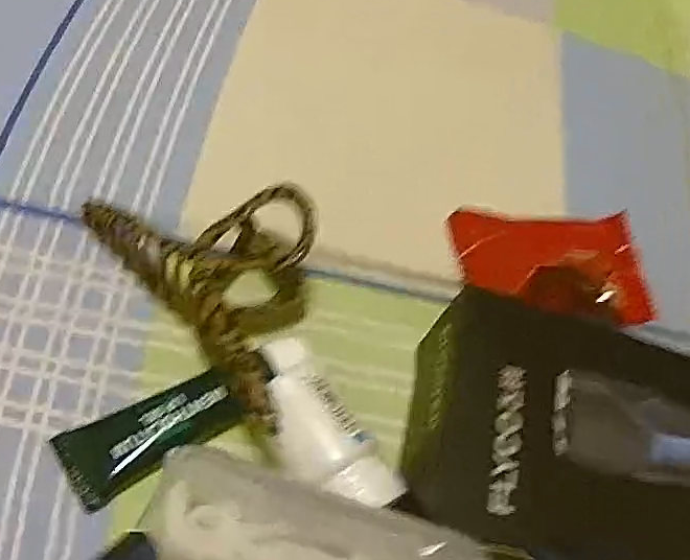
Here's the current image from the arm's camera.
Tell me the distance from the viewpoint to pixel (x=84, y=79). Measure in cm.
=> 28.3 cm.
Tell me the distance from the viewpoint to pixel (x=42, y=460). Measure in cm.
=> 21.1 cm.
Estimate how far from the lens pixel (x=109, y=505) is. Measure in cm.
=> 20.9 cm.
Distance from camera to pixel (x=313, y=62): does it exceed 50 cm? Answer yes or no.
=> No.
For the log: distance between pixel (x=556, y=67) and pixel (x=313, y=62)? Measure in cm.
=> 12.1 cm.
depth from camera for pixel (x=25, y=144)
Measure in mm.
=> 262 mm.
